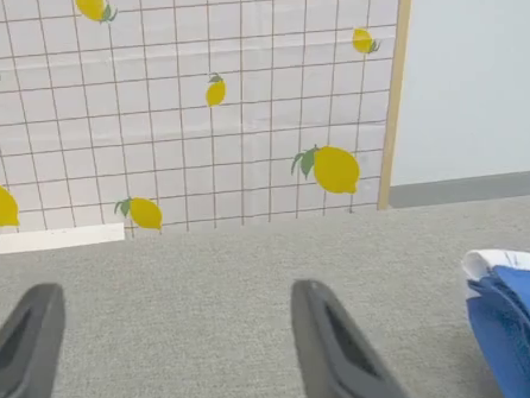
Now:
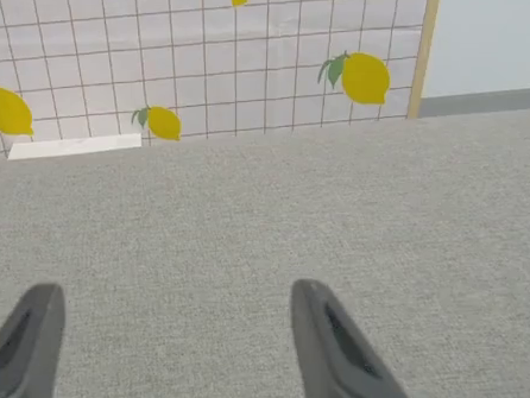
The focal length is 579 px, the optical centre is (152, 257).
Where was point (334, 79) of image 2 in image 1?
[306, 170]
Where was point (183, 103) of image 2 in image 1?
[164, 195]
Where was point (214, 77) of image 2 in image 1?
[193, 170]
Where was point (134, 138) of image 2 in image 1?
[117, 228]
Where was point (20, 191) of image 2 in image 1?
[3, 285]
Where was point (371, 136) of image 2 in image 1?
[336, 227]
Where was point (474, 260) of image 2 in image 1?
[434, 346]
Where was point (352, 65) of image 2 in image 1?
[322, 158]
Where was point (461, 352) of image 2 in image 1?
out of view
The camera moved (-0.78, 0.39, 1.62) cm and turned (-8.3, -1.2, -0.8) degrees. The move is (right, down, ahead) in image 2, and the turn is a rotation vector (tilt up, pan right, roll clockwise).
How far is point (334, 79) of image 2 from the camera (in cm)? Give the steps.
In image 1: (306, 170)
Lens distortion: small
Without the rotation = (306, 170) rotated by (8.3, 1.2, 0.8) degrees = (326, 83)
Disparity in x = 326 - 334 = -8 px, too small to triangulate
Depth ≈ 93.1 cm
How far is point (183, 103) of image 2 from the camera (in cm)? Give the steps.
In image 1: (164, 195)
Lens distortion: small
Without the rotation = (164, 195) rotated by (8.3, 1.2, 0.8) degrees = (178, 108)
Disparity in x = 178 - 183 = -5 px, too small to triangulate
Depth ≈ 94.3 cm
